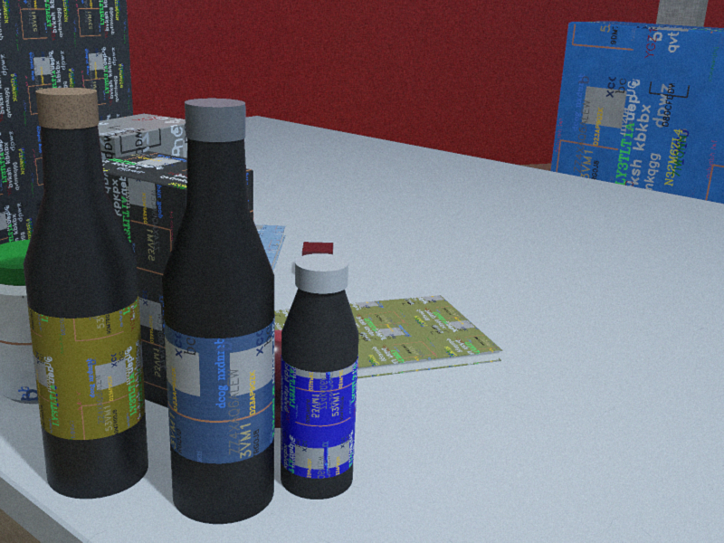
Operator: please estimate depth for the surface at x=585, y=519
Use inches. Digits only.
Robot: 18.3
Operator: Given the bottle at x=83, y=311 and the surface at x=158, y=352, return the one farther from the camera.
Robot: surface at x=158, y=352
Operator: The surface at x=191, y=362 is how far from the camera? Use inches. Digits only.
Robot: 16.4
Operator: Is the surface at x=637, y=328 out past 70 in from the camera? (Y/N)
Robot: N
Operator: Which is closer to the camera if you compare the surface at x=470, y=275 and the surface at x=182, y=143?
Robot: surface at x=182, y=143
